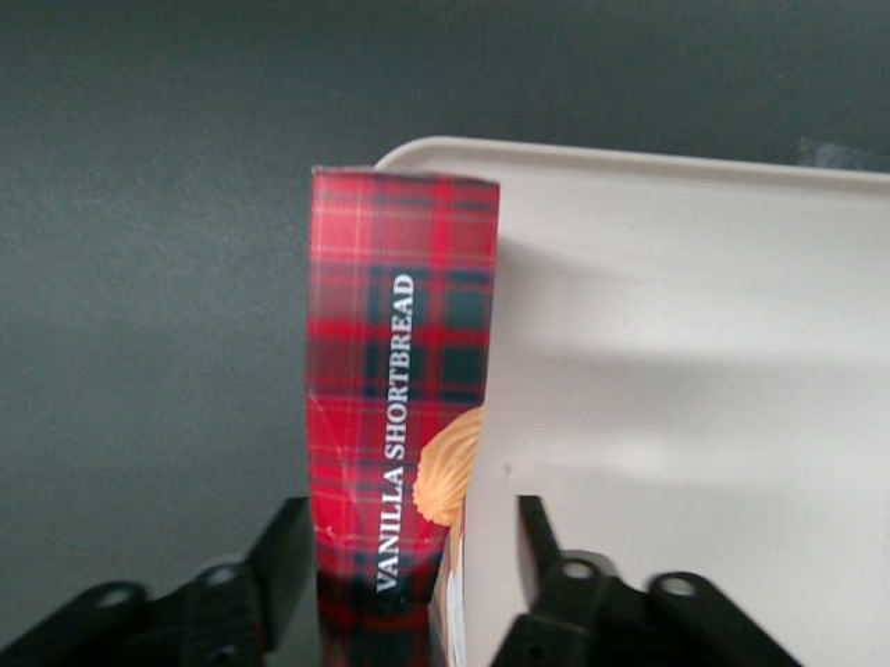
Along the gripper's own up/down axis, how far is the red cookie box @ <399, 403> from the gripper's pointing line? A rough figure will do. Move 5 centimetres up.
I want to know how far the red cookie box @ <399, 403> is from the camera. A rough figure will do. I'd say 12 centimetres.
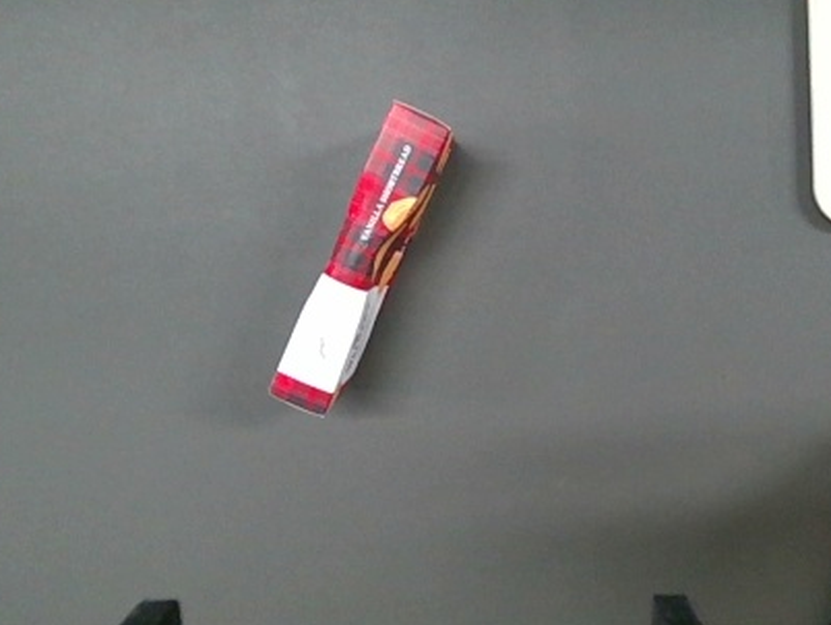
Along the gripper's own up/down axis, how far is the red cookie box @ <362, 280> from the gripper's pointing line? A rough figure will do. Move 3 centimetres up.
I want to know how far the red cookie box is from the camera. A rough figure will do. I'd say 52 centimetres.
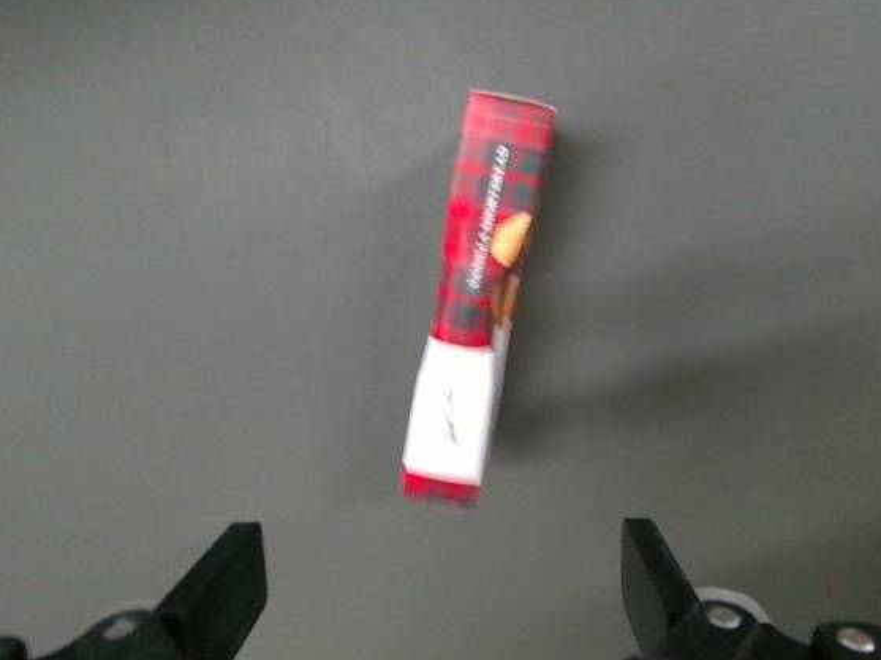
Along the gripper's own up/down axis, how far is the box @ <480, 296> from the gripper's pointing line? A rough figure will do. Move 4 centimetres up.
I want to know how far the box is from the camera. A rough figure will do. I'd say 29 centimetres.
